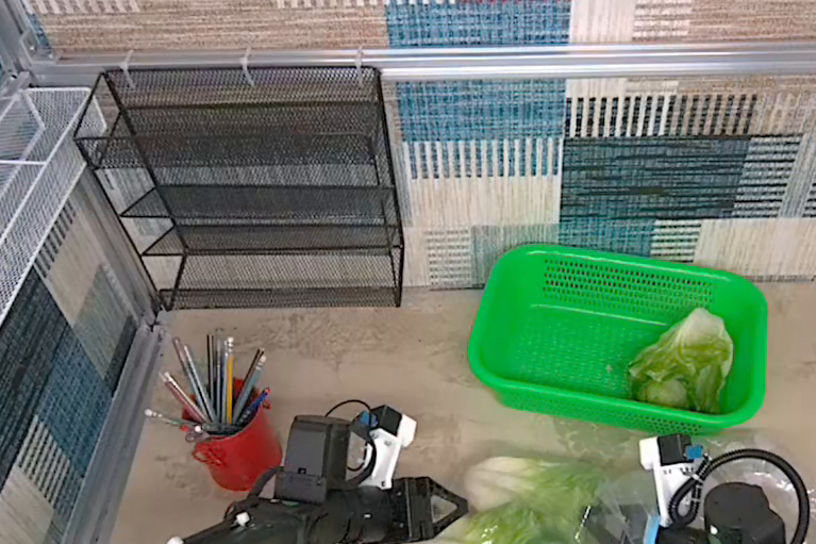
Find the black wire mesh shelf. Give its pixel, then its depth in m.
(236, 185), 1.108 m
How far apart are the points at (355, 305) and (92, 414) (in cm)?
39.5
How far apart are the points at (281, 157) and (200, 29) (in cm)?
19.3
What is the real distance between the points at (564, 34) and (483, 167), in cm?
21.5
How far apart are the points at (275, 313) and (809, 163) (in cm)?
79.3
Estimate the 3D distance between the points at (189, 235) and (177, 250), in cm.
3.0
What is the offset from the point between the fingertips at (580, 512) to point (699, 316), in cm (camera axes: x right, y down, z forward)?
18.0, -22.8, 20.8
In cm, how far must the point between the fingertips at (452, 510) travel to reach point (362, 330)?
38.1
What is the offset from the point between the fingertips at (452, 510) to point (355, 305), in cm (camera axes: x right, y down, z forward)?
-16.7, -25.9, 30.7
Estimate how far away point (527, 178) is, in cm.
111.3
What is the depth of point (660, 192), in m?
1.14
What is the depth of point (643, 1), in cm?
92.1
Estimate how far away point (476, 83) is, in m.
1.00
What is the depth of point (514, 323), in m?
1.15
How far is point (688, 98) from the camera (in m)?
1.03
